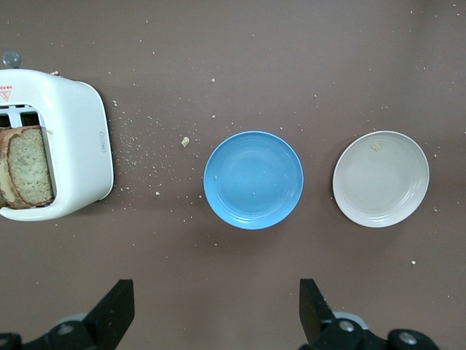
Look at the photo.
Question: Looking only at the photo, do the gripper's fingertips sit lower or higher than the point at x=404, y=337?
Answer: higher

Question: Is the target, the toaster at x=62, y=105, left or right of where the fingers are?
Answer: left

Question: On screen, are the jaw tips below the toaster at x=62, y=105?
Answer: yes

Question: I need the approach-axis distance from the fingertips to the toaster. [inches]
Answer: around 10.2 in

